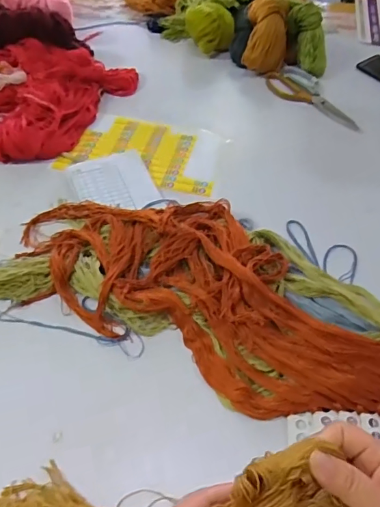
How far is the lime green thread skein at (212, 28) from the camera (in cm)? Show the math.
Edge pixels: (209, 0), (209, 56)
Real span across the line of sight: about 11.4 cm
Apparent span = 56 - 0 = 56 px
Focal length: about 440 px
Distance from the camera = focal length * real span / apparent span = 440 * 11.4 / 56 = 89.6 cm
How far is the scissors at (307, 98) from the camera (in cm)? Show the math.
Edge pixels: (262, 75), (355, 122)
Real span across the line of sight: about 19.7 cm
Apparent span = sqrt((355 - 262)^2 + (122 - 75)^2) = 104 px
Distance from the camera = focal length * real span / apparent span = 440 * 19.7 / 104 = 83.3 cm
